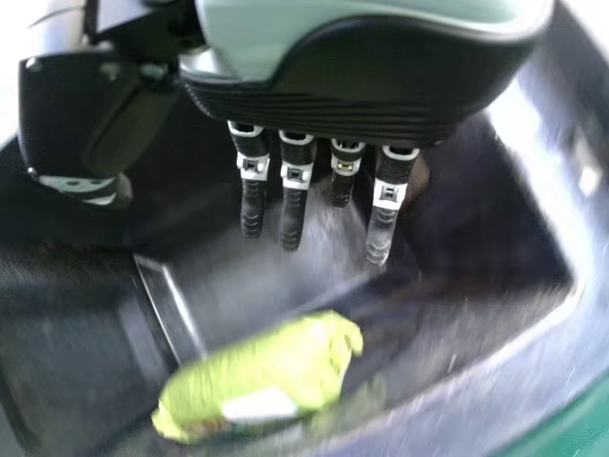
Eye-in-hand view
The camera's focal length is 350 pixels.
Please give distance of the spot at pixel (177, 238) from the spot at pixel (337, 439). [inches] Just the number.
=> 13.1
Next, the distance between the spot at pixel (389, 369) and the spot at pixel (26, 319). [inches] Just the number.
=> 10.7
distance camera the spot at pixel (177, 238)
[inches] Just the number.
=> 15.3
